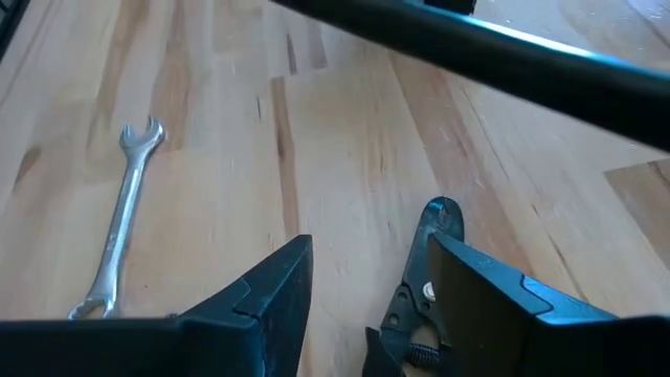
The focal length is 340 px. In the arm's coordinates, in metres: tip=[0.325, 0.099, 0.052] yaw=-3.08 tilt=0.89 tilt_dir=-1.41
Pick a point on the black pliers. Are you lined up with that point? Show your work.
Black pliers: pixel (412, 313)
Going straight down, the gripper lands at: (380, 293)
Error right in the image ≈ 0.014 m
Error up in the image ≈ -0.011 m
Image right, in the arm's axes = (cos(yaw), sin(yaw)) = (cos(-3.08), sin(-3.08)) = (-0.998, -0.062)
Image up, in the arm's axes = (-sin(yaw), cos(yaw)) = (0.062, -0.998)
Move = error right × image right + error up × image up = 0.014 × (-0.998, -0.062) + (-0.011) × (0.062, -0.998) = (-0.015, 0.010) m
Target = tip + move = (0.325, 0.099) + (-0.015, 0.010) = (0.310, 0.109) m
Distance to move = √((-0.015)² + 0.010²) = 0.018 m
Lined up (within 0.02 m)? 0.018 < 0.02, so yes
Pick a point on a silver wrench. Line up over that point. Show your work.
Silver wrench: pixel (138, 146)
Going straight down, the gripper lands at: (380, 293)
Error right in the image ≈ -0.153 m
Error up in the image ≈ 0.099 m
Image right, in the arm's axes = (cos(yaw), sin(yaw)) = (cos(-3.08), sin(-3.08)) = (-0.998, -0.062)
Image up, in the arm's axes = (-sin(yaw), cos(yaw)) = (0.062, -0.998)
Move = error right × image right + error up × image up = -0.153 × (-0.998, -0.062) + 0.099 × (0.062, -0.998) = (0.159, -0.089) m
Target = tip + move = (0.325, 0.099) + (0.159, -0.089) = (0.484, 0.010) m
Distance to move = √(0.159² + (-0.089)²) = 0.182 m
Lined up before the move (within 0.02 m)? 0.182 ≥ 0.02, so no
